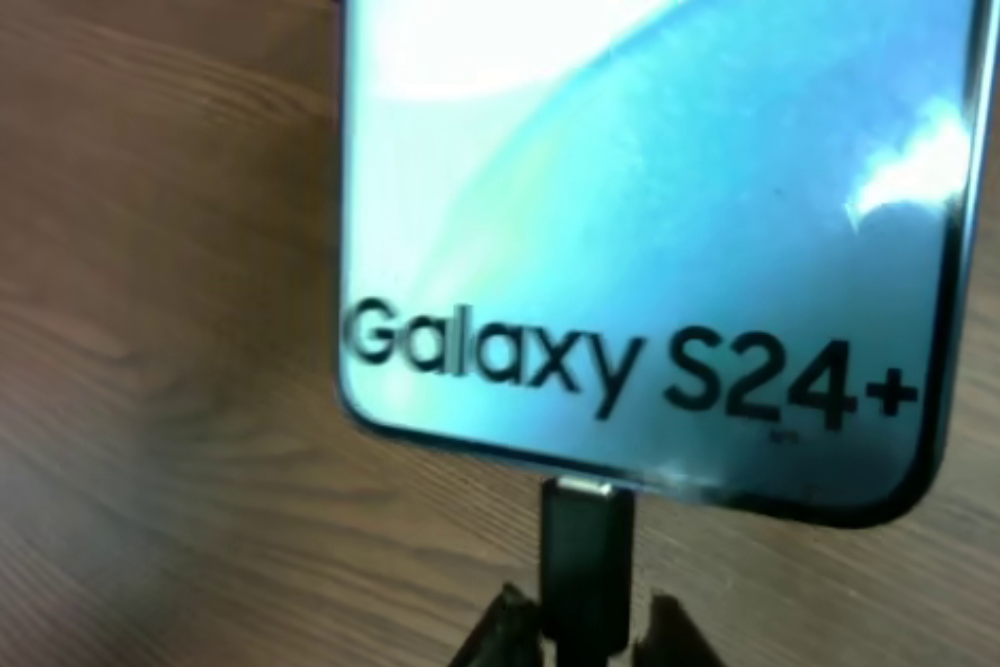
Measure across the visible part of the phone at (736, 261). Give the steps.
Physical size ≈ 7.1 cm
Edges: (342, 256), (967, 264)
Size in the image = √((967 - 342)² + (264 - 256)²) = 625 px
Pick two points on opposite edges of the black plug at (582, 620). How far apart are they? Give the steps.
Physical size ≈ 1.1 cm
Edges: (543, 620), (628, 620)
Size in the image = 628 - 543 = 85 px
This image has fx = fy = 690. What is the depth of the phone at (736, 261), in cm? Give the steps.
Depth = focal length × physical size / size in the image = 690 × 7.1 / 625 = 7.8 cm
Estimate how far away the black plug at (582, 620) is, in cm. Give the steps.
Depth = focal length × physical size / size in the image = 690 × 1.1 / 85 = 8.9 cm
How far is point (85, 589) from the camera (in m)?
0.35
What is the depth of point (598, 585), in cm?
8.4
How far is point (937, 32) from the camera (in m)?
0.06
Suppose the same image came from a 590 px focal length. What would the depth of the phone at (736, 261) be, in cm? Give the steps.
Depth = focal length × physical size / size in the image = 590 × 7.1 / 625 = 6.7 cm
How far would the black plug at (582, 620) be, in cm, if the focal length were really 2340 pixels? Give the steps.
Depth = focal length × physical size / size in the image = 2340 × 1.1 / 85 = 30.3 cm
